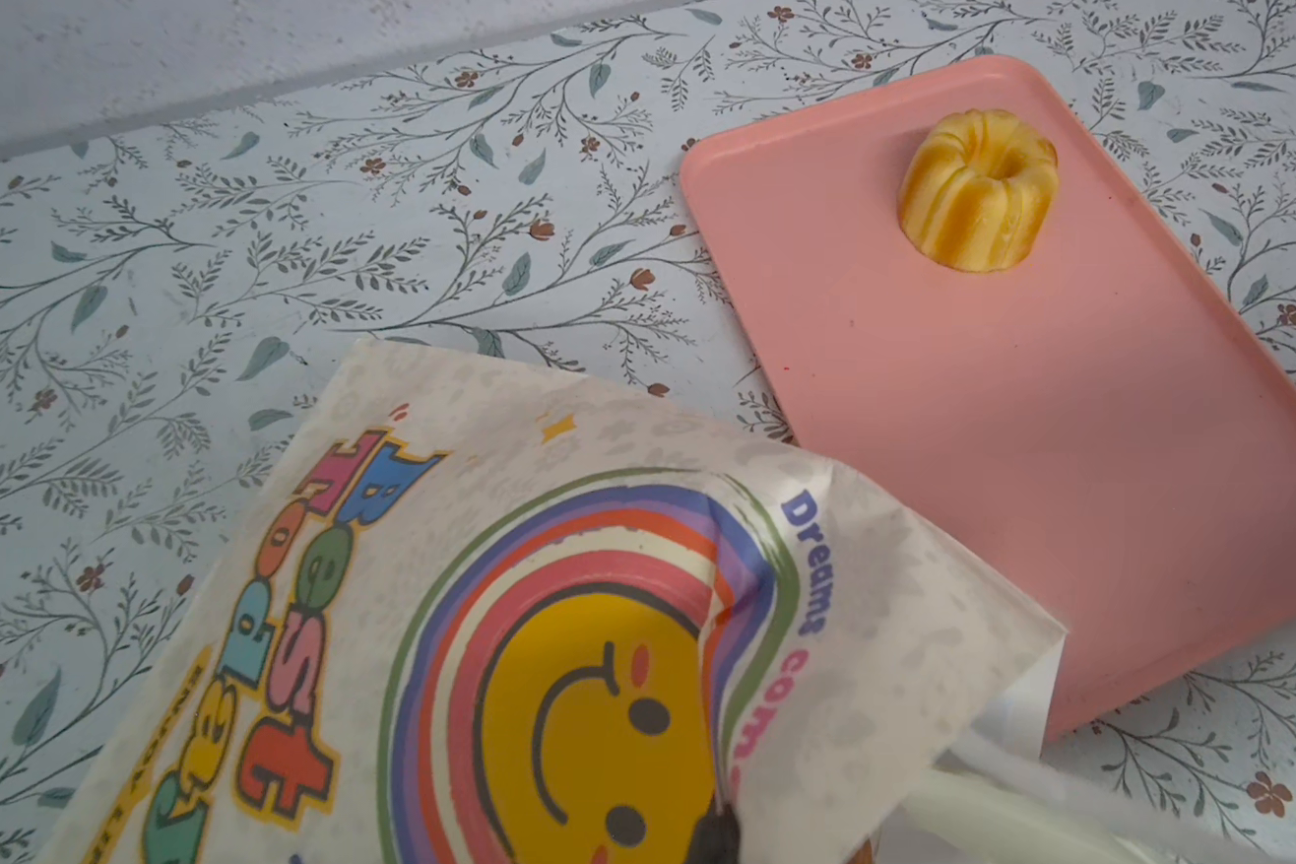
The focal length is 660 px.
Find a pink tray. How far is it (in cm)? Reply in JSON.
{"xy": [1066, 405], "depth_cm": 37.2}
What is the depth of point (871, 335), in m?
0.388
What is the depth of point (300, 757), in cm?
15.2
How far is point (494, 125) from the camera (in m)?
0.455
